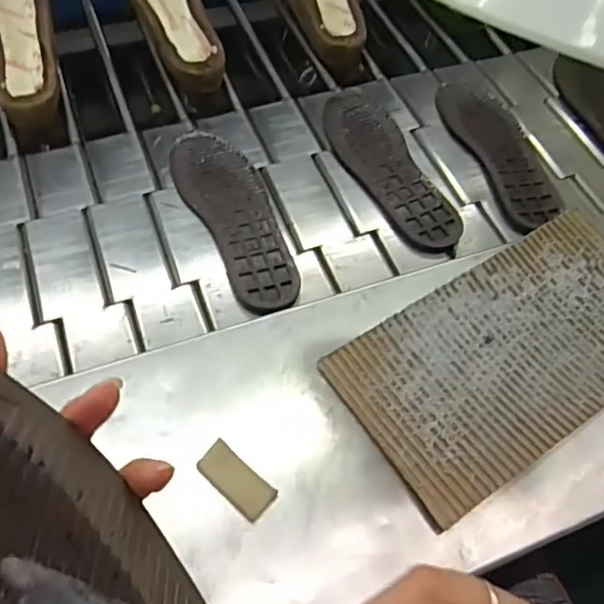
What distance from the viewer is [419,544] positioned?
0.435 meters

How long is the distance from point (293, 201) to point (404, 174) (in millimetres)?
128

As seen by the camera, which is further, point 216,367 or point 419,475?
point 216,367

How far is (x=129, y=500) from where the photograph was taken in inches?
8.91

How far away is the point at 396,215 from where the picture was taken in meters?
0.653

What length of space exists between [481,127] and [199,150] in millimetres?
336

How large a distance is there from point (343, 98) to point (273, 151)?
0.403 ft

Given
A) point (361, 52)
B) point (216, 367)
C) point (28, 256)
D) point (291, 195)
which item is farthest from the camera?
point (361, 52)

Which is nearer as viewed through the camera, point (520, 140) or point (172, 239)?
point (172, 239)

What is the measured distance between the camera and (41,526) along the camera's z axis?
0.184 metres

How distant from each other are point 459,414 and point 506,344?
83 mm

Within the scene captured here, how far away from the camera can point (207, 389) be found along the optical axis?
489mm

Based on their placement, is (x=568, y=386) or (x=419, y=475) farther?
(x=568, y=386)

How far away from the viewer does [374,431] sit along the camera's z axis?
471 millimetres

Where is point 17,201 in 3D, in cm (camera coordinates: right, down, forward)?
(-29.5, -10.4, 64.2)

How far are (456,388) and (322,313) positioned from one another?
0.420 ft

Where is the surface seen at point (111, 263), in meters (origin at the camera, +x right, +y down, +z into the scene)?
(-0.185, -0.037, 0.601)

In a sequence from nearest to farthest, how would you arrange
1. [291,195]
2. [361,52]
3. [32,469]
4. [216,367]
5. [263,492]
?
1. [32,469]
2. [263,492]
3. [216,367]
4. [291,195]
5. [361,52]

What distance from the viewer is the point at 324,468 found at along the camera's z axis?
18.06 inches

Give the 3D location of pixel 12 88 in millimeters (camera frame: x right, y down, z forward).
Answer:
(-320, -236, 685)

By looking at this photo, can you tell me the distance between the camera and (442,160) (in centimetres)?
72.0

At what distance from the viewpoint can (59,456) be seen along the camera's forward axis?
0.204 meters

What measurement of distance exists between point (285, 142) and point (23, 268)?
1.039ft
